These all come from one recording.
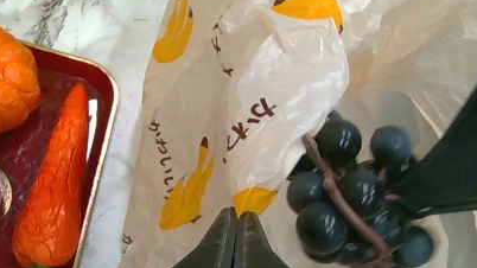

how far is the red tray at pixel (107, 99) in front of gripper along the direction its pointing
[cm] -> About 19.5 cm
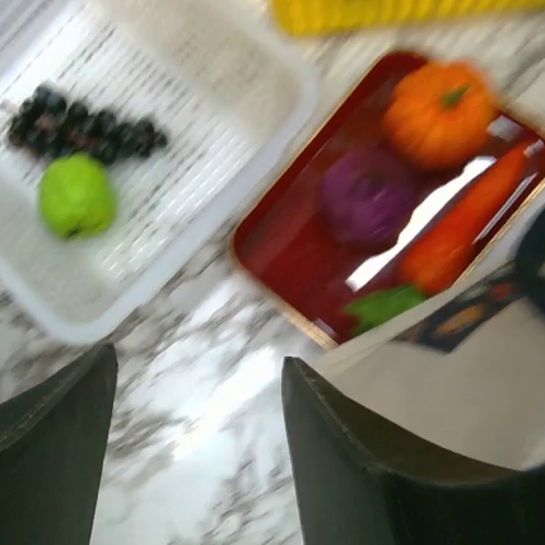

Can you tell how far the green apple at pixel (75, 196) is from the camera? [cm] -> About 40.2 cm
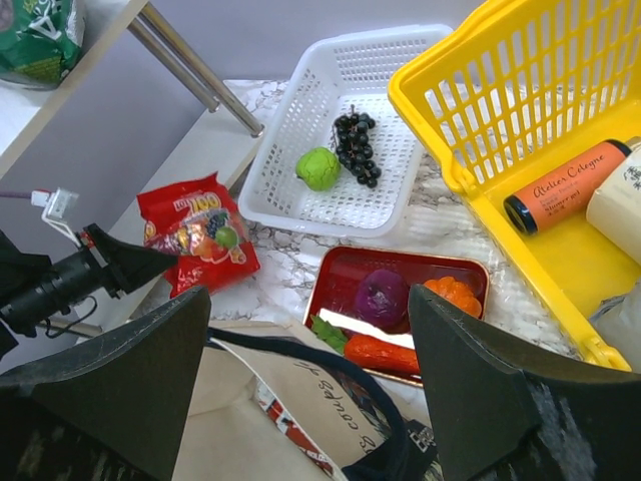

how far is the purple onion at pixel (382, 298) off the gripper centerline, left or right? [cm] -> Right: 8.1 cm
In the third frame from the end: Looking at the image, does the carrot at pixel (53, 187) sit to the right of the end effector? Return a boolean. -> False
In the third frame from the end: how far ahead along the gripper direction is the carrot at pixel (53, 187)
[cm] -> About 10.8 cm
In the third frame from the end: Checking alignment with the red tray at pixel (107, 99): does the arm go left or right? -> Left
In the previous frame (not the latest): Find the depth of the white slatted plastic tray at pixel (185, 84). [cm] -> About 46.5 cm
